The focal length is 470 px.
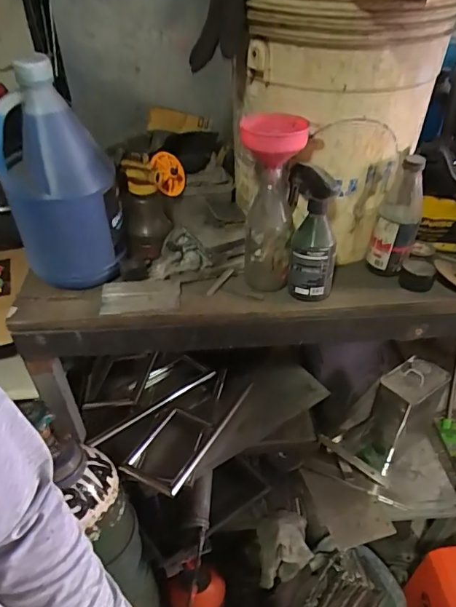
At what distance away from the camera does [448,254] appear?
0.79 m

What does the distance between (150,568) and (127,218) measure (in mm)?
792

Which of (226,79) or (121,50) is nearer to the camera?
(226,79)

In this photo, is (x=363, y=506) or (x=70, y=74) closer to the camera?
(x=70, y=74)

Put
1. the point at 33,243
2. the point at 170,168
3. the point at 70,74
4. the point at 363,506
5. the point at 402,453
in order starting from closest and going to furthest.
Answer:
1. the point at 33,243
2. the point at 170,168
3. the point at 70,74
4. the point at 363,506
5. the point at 402,453

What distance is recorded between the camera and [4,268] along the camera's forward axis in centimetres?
103.2

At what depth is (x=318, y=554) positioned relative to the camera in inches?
47.57

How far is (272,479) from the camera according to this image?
1129mm

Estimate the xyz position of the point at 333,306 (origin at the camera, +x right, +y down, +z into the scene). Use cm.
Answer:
(15.5, 0.8, 68.5)

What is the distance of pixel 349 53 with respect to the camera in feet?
1.90

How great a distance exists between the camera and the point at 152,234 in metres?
0.74

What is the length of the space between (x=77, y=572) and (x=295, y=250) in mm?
465

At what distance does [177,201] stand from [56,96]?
223mm

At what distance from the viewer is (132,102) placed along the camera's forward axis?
0.89 metres

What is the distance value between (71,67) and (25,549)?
76.2cm

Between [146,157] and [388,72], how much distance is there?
1.077 ft

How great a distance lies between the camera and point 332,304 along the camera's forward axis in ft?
2.25

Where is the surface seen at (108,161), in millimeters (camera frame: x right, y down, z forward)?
(-162, -187, 685)

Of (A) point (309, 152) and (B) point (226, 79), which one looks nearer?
(A) point (309, 152)

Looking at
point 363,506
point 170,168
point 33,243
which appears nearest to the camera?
point 33,243

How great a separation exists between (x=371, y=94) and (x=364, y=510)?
896mm

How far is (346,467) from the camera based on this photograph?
116.2cm

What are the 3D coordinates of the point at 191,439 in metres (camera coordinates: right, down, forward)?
(-0.069, 0.264, 0.871)
